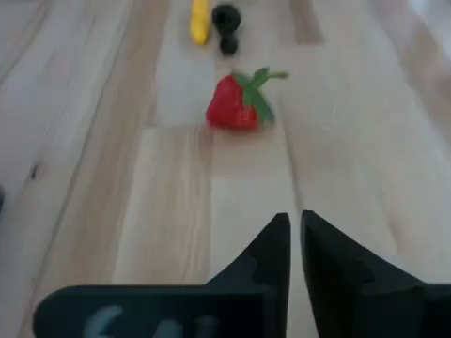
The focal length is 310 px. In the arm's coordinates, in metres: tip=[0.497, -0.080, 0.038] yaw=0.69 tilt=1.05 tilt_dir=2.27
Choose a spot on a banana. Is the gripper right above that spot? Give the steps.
Banana: at (200, 22)
Going straight down, the gripper lands at: (288, 266)
Gap right in the picture ≈ -0.064 m
Gap up in the picture ≈ 0.199 m
Picture right, in the arm's axes = (cos(yaw), sin(yaw)) = (cos(0.69), sin(0.69)) = (0.771, 0.637)
Picture up, in the arm's axes = (-sin(yaw), cos(yaw)) = (-0.637, 0.771)
Move = gap right × picture right + gap up × picture up = -0.064 × (0.771, 0.637) + 0.199 × (-0.637, 0.771) = (-0.176, 0.113) m
New position = tip + move = (0.497, -0.080) + (-0.176, 0.113) = (0.321, 0.033) m
Distance to move = √((-0.176)² + 0.113²) = 0.209 m
Lined up (within 0.02 m)? 0.209 ≥ 0.02, so no
